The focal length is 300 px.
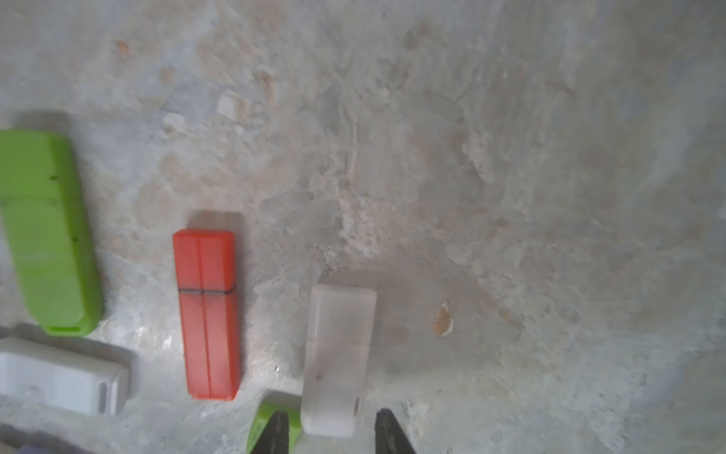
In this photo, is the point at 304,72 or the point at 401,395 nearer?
the point at 304,72

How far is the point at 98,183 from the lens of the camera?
8.6cm

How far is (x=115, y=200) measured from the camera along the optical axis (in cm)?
8.8

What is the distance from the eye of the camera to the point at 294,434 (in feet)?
0.35

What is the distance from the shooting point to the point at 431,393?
0.374 feet

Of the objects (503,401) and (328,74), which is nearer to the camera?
(328,74)

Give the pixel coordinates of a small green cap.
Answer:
(261, 425)

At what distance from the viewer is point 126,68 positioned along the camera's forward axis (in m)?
0.08

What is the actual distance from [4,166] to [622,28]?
0.18 metres

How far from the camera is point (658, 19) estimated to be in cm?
9.7

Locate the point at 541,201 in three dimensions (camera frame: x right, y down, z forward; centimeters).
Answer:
(5.7, -0.7, 10.4)

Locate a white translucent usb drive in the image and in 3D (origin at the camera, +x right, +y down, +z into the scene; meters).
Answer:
[337,358], at (-0.009, 0.042, 0.098)

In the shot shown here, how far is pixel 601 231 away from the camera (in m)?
0.11

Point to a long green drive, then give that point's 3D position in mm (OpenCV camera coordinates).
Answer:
[41,229], at (-95, 0, 79)

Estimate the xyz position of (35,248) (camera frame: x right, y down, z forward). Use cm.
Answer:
(-9.9, 0.6, 8.0)

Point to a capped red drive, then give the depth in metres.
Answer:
[208,314], 0.089 metres

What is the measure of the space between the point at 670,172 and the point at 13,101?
7.87 inches

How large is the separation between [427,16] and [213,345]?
4.40 inches

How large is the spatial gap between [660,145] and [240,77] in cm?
12.9

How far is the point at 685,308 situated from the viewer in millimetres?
118
